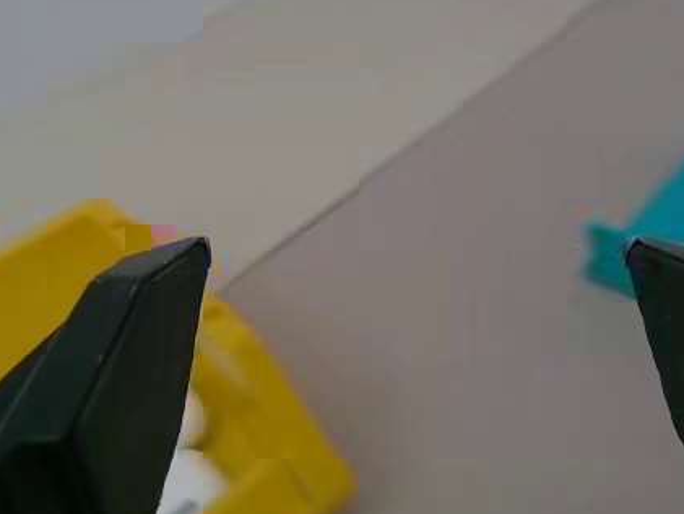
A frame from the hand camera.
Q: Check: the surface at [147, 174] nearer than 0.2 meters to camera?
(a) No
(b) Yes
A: (a)
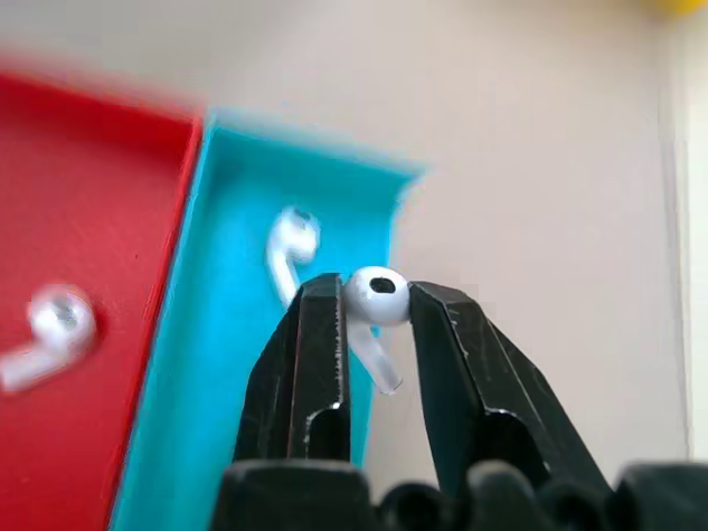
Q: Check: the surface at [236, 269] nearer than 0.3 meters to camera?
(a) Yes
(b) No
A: (a)
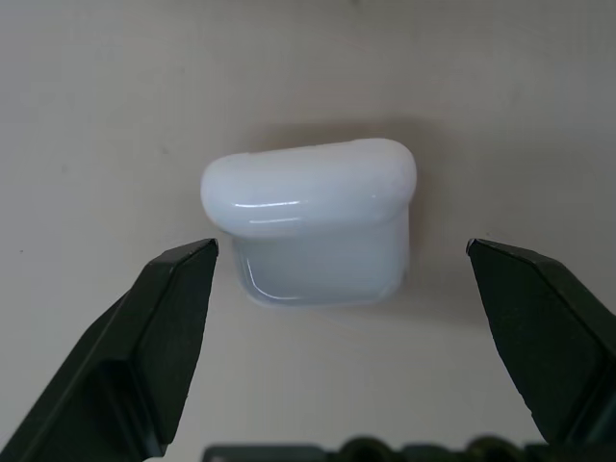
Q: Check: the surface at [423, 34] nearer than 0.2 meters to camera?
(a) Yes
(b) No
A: (a)
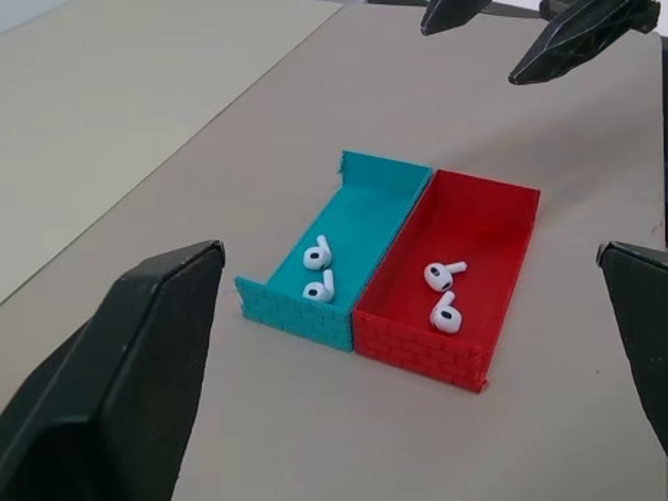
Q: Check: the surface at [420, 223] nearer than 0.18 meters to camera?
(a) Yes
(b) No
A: (b)
